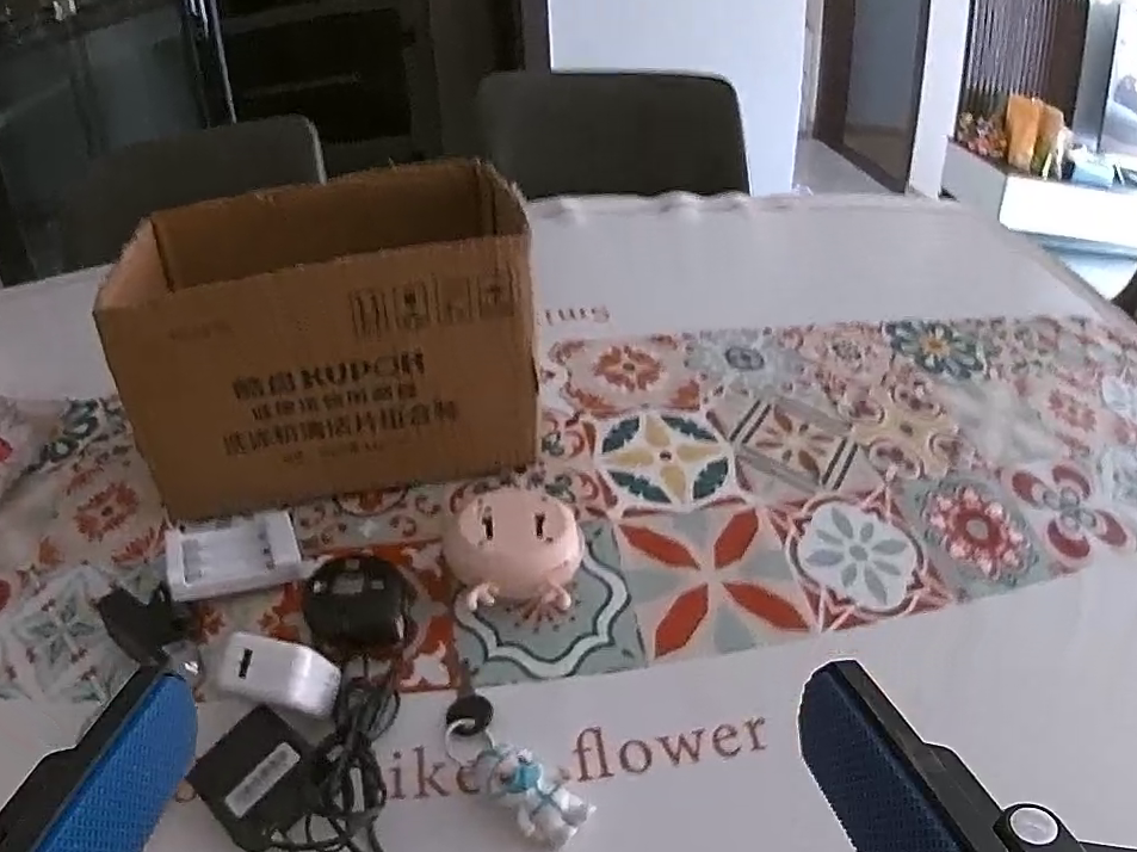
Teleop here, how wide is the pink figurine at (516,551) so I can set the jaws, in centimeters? 7.0 centimeters.
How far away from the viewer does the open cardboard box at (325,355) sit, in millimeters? 367 millimeters.
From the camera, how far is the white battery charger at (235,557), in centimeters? 38.8 centimeters.
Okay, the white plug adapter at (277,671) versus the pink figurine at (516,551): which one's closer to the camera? The white plug adapter.
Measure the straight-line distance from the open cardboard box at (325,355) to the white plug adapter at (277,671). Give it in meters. 0.161 meters.
